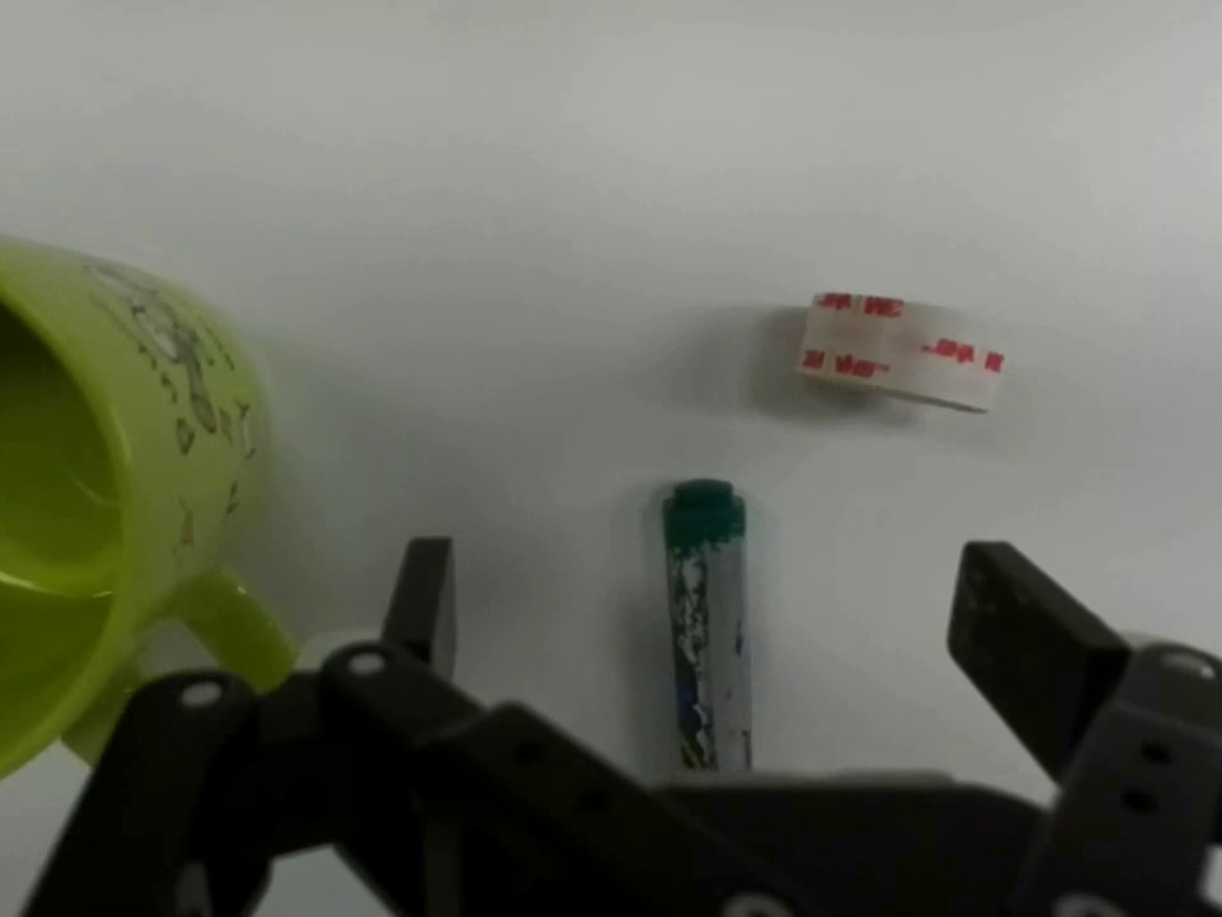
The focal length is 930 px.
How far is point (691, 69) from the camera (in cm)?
22.0
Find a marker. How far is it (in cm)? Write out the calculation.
Pixel: (707, 631)
Opposite edges: (668, 627), (746, 625)
Span in pixels = sqrt((746 - 668)^2 + (627 - 625)^2) = 78 px
True span: about 1.9 cm
Depth = focal length * true span / span in pixels = 930 * 1.9 / 78 = 22.7 cm
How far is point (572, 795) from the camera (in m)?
0.086
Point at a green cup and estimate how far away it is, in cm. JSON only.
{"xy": [204, 383], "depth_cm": 17.6}
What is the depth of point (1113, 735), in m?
0.094
